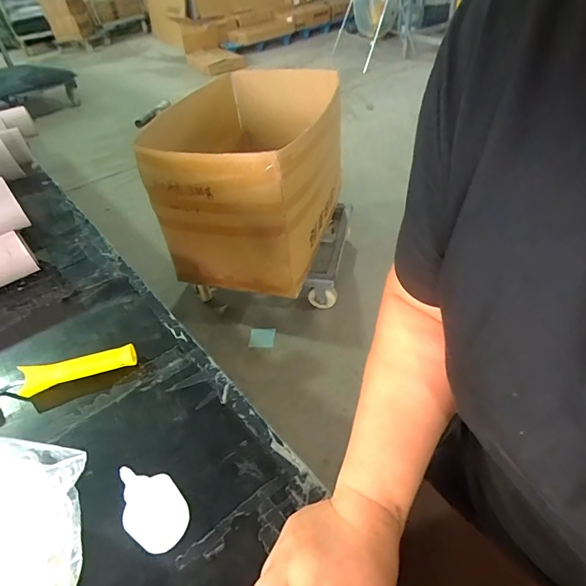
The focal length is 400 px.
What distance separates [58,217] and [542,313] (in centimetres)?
90.1

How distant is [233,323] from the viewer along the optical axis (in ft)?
5.930

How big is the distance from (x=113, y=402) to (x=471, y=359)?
0.408 meters

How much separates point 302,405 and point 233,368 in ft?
1.006

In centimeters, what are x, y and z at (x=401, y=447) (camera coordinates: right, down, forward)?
(8.8, 12.6, 32.9)

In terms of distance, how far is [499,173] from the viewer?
0.678 ft

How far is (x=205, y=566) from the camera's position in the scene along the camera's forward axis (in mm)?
349

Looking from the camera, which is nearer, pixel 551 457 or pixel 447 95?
pixel 551 457

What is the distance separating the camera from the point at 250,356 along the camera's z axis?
1.642 metres

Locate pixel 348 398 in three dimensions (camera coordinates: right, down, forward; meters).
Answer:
(0.200, 0.381, 1.455)

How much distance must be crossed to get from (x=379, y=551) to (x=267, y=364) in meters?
1.332

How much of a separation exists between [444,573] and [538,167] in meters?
0.309

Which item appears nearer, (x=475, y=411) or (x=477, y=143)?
(x=477, y=143)

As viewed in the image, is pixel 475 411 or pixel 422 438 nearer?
pixel 475 411

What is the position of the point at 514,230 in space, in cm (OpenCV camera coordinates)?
(11.4, -3.2, 20.8)

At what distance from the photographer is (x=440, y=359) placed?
13.80 inches

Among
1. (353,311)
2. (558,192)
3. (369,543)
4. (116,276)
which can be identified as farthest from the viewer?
(353,311)

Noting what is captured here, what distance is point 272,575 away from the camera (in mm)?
293

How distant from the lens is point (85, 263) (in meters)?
0.707

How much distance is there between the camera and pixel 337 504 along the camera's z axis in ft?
1.067

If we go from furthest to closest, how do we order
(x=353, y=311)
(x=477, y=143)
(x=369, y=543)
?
(x=353, y=311) > (x=369, y=543) > (x=477, y=143)

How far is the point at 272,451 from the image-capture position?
0.418m

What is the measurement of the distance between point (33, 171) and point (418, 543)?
1214 mm
